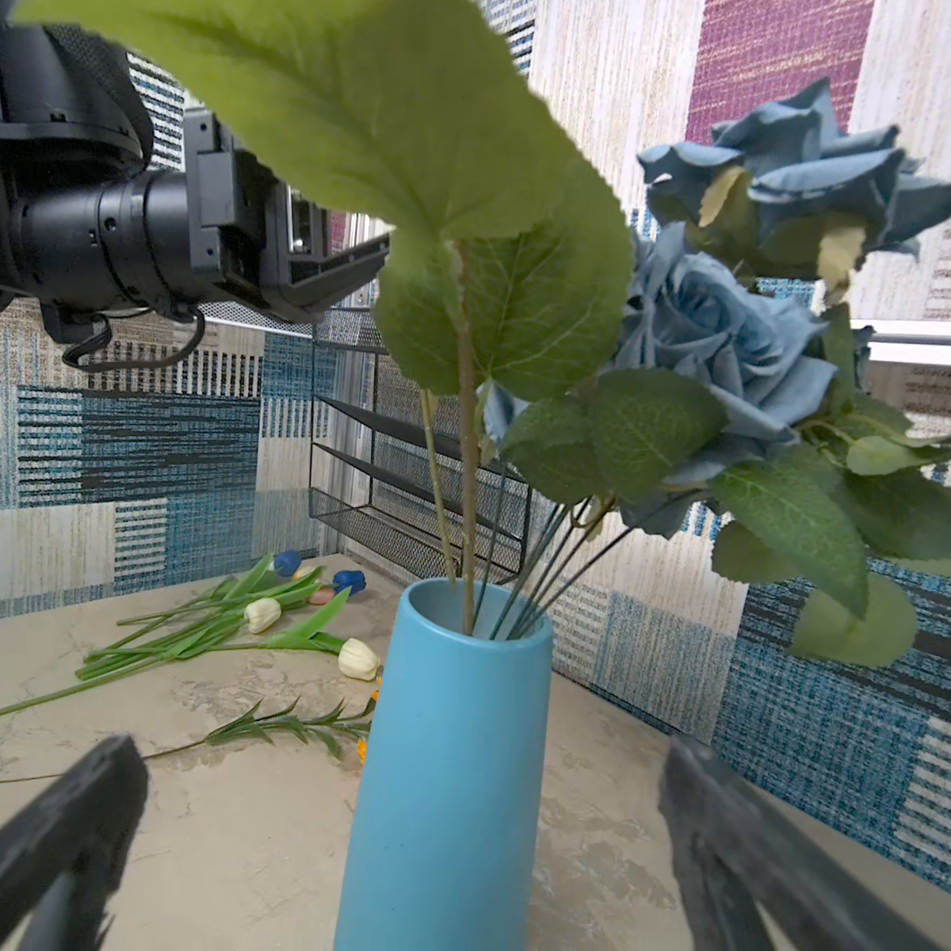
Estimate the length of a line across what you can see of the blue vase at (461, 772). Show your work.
Real size ~ 7.8 cm
Edge pixels: (366, 761), (541, 783)
Size in pixels = sqrt((541 - 366)**2 + (783 - 761)**2) = 176 px
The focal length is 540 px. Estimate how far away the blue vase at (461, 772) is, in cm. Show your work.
Distance from the camera = focal length * real size / size in pixels = 540 * 7.8 / 176 = 23.9 cm
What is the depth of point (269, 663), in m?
0.59
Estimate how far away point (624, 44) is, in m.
0.57
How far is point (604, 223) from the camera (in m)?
0.14
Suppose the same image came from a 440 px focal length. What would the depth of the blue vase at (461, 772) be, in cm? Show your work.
Distance from the camera = focal length * real size / size in pixels = 440 * 7.8 / 176 = 19.5 cm
